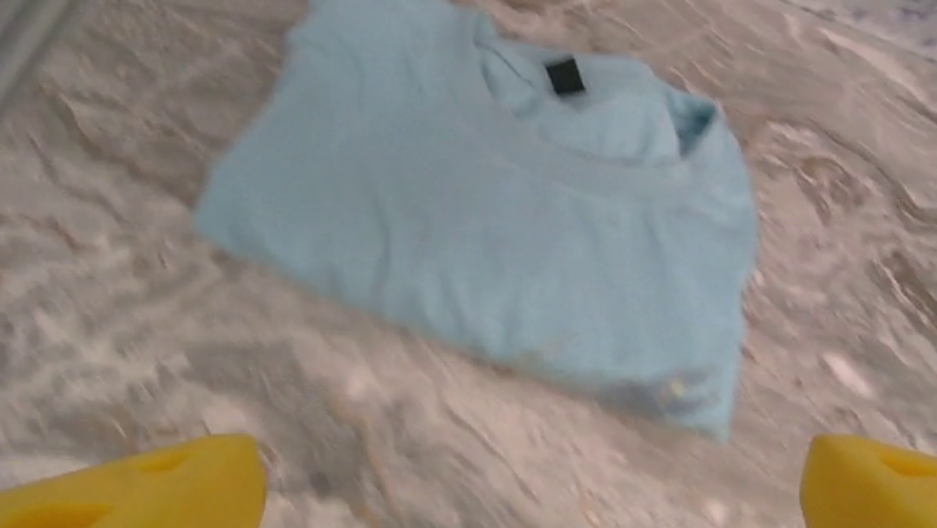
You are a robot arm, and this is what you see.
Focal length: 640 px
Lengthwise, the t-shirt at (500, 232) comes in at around 0.23 metres.
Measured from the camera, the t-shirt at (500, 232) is 0.28 metres away.
